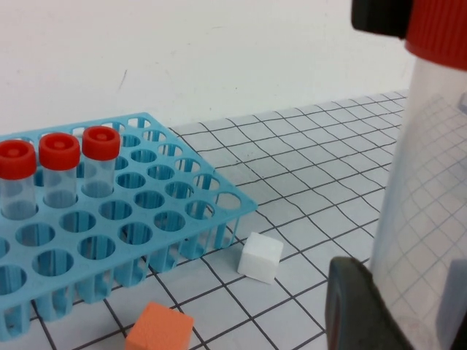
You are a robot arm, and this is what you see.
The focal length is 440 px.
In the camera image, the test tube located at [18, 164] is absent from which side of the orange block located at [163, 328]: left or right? right
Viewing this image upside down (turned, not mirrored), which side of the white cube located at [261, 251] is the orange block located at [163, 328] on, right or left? right
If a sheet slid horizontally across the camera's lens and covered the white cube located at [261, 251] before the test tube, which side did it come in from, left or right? right
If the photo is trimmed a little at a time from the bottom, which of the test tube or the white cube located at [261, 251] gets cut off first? the white cube
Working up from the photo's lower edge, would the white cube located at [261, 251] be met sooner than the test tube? yes
